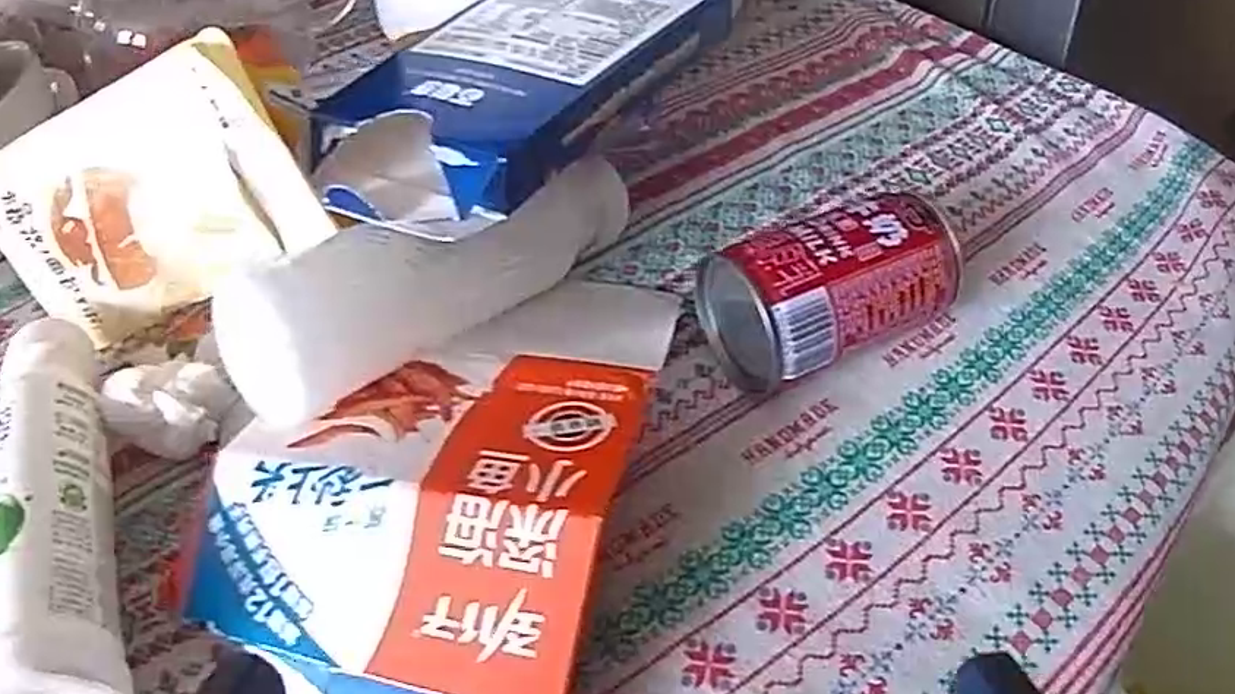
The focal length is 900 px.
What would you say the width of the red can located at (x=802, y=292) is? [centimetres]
4.6 cm.
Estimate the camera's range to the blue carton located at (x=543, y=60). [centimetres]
29.7 cm.
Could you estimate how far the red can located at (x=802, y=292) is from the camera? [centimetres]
27.9 cm.
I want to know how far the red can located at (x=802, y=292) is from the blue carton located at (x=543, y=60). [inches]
4.8 in.
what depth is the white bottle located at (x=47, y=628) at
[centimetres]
20.3 cm.
